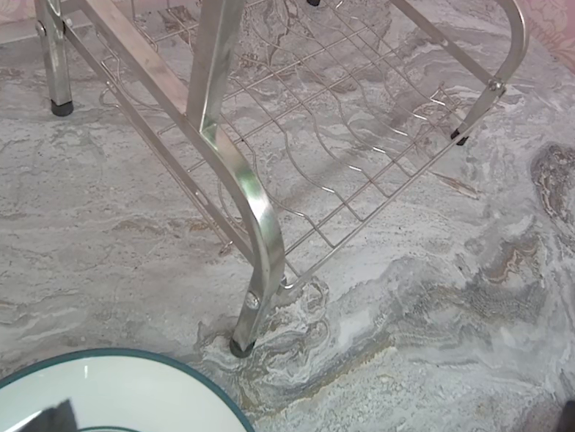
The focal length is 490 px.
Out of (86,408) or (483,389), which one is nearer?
(86,408)

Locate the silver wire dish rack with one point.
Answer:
(226, 20)

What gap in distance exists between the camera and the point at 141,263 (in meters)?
0.363

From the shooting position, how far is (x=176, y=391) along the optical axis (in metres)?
0.314

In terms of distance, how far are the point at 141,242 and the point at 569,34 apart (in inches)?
26.39

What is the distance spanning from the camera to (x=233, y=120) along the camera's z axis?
1.465 ft

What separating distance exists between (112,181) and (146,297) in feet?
0.300

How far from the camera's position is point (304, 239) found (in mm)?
402

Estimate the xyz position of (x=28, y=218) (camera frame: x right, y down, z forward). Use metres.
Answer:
(-0.178, -0.001, 0.357)

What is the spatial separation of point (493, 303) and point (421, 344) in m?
0.085

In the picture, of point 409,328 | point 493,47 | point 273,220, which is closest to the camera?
point 273,220

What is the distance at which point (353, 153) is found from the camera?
46.6 centimetres

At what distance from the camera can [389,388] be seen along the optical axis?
36.6 centimetres

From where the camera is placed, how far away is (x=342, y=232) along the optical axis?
1.379ft

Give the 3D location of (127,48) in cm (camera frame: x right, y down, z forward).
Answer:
(-8.3, -8.2, 25.4)

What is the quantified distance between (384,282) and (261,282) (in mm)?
167

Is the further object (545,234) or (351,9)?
(351,9)

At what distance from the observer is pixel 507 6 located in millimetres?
400
